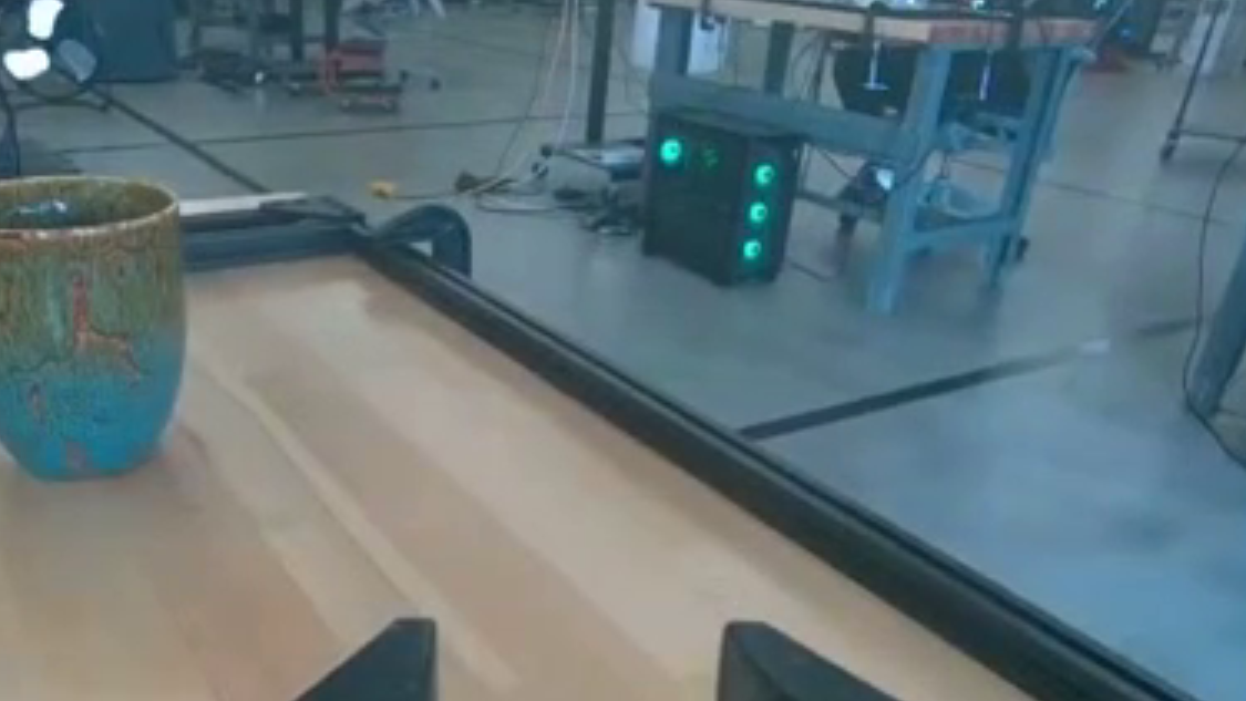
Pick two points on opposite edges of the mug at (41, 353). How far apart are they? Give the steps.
Real span ≈ 13.3 cm
Edges: (31, 181), (49, 476)
Span in the image = √((49 - 31)² + (476 - 181)²) = 296 px
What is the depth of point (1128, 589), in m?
2.045
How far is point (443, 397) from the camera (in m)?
0.555
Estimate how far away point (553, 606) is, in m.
0.396
